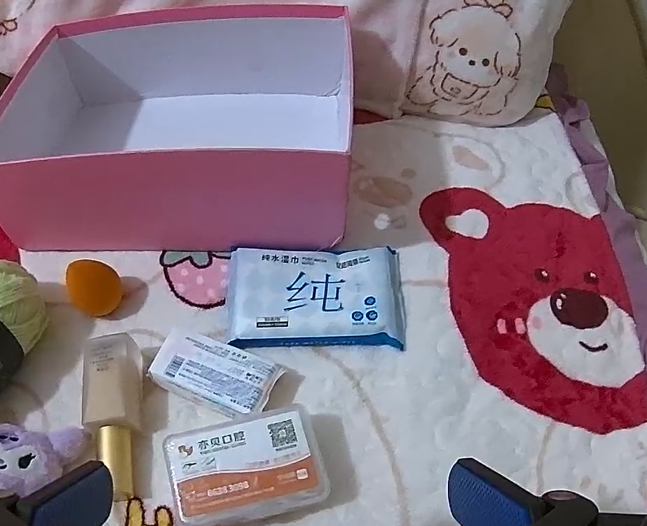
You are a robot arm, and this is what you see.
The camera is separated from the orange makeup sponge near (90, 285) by 353 mm.
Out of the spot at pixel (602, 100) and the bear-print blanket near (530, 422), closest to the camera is the bear-print blanket near (530, 422).
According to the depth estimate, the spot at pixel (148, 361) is 354 mm from the camera.
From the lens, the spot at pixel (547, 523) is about 76 mm away.
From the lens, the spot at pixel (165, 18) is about 443 mm away.
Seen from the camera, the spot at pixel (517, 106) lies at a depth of 507 mm.
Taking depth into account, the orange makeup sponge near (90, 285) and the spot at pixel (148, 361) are 70 mm apart.
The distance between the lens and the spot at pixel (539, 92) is 513 mm.
